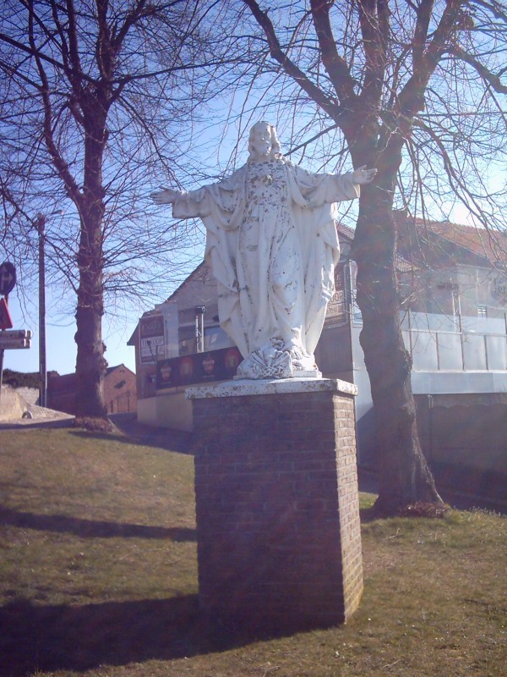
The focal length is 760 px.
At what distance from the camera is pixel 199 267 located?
38.5ft

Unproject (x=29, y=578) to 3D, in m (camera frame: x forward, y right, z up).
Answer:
(6.96, -2.05, -2.19)

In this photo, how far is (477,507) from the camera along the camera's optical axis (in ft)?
44.6

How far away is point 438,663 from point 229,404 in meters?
2.35

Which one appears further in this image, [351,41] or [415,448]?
[415,448]

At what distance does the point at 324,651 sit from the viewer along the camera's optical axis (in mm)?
4996

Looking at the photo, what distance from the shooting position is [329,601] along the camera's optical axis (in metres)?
5.50

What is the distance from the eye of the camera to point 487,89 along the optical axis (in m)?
9.09

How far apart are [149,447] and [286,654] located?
31.1 ft

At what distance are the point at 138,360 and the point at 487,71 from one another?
2325 centimetres

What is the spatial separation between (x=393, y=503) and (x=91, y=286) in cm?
538

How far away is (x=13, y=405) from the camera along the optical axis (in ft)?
61.2

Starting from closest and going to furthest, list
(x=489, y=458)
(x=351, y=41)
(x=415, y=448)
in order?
(x=351, y=41) < (x=415, y=448) < (x=489, y=458)

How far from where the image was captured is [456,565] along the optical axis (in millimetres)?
7207

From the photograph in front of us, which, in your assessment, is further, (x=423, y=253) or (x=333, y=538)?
(x=423, y=253)

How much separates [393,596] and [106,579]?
2648 millimetres

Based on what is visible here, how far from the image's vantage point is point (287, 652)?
504cm

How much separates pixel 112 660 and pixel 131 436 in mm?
11414

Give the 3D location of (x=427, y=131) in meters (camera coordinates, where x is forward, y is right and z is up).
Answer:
(9.12, 2.08, 2.47)

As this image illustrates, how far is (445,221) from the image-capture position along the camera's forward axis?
10047mm

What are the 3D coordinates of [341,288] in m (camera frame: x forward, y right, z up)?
(15.94, 1.85, 1.05)

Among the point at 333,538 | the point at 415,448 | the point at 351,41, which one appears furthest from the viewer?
the point at 415,448

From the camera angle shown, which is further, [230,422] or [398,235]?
[398,235]
